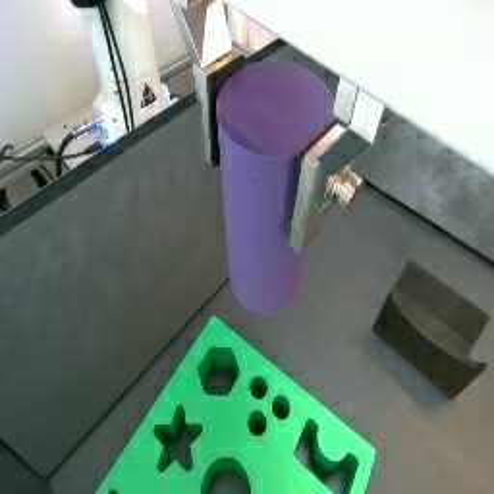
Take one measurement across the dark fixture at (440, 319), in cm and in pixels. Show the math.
Physical size ≈ 11.1 cm
Edges: (407, 359), (460, 298)
Apparent size = √((460 − 407)² + (359 − 298)²) = 81 px
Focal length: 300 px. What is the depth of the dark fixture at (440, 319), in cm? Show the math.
Depth = focal length × physical size ÷ apparent size = 300 × 11.1 ÷ 81 = 41.1 cm
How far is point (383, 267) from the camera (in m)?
0.52
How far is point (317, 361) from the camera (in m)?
0.43
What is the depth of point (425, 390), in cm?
41.0
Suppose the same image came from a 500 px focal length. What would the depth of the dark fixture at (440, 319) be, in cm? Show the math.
Depth = focal length × physical size ÷ apparent size = 500 × 11.1 ÷ 81 = 68.5 cm
